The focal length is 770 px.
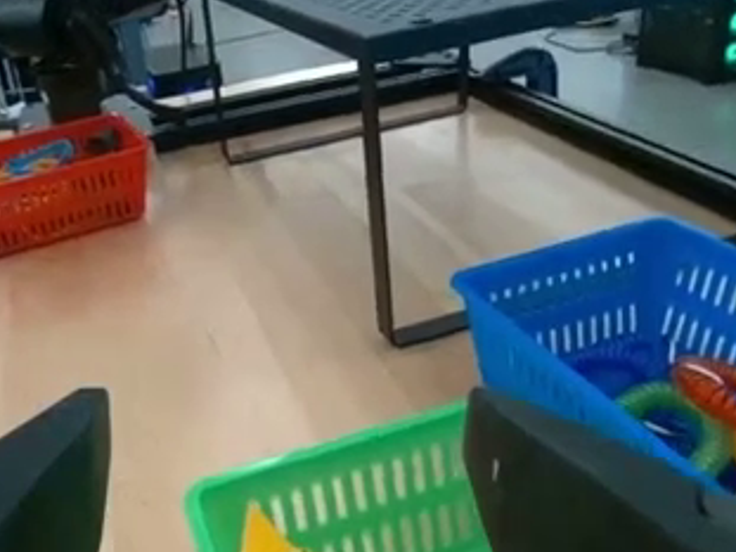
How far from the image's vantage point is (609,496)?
79 millimetres

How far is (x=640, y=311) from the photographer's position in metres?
0.381

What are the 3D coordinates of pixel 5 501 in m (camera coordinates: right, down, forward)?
(-0.033, 0.021, 0.065)

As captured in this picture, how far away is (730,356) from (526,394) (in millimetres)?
94

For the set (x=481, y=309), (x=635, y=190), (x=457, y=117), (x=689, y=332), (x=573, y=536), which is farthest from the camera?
(x=457, y=117)

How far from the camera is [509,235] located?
0.500 meters

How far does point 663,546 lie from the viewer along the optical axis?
2.83 inches

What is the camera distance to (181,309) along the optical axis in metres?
0.441

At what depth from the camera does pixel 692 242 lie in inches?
14.30

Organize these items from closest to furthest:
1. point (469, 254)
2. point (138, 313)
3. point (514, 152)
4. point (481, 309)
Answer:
point (481, 309)
point (138, 313)
point (469, 254)
point (514, 152)

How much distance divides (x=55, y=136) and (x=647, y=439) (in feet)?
1.627

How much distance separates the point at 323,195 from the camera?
1.895ft

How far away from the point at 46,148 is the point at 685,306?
1.486 feet

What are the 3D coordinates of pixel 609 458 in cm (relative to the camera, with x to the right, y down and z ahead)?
(2.5, 1.9, 8.7)

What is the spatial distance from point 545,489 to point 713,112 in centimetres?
331.6

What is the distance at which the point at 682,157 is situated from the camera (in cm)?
54.4

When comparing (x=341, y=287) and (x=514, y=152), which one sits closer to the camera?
(x=341, y=287)

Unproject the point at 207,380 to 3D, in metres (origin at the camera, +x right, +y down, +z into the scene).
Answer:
(-0.081, 0.052, 0.378)

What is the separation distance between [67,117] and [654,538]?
2.147 ft

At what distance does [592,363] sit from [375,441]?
0.439ft

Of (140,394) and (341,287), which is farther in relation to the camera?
(341,287)

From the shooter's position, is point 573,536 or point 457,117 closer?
point 573,536

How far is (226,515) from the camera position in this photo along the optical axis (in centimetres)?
23.3
